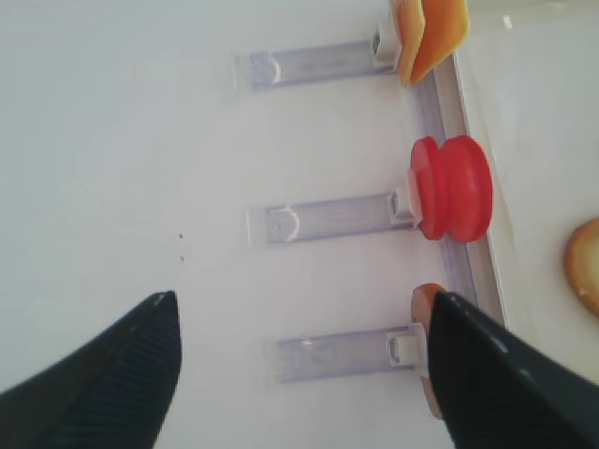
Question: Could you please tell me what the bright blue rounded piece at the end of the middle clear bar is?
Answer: It's red, not blue.

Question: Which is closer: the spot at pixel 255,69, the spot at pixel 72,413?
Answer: the spot at pixel 72,413

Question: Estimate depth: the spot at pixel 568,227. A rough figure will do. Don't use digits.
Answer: four hundred one millimetres

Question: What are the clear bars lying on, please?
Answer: A white surface.

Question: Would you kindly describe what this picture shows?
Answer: Three clear bars lie on a white surface with coloured rounded pieces at their right ends, and two blurry dark gripper fingers reach in from the bottom.

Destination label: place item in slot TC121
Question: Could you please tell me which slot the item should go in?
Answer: The item should go in slot TC121.

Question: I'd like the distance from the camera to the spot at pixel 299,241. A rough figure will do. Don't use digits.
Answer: four hundred seven millimetres

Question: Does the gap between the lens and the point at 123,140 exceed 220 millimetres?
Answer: yes

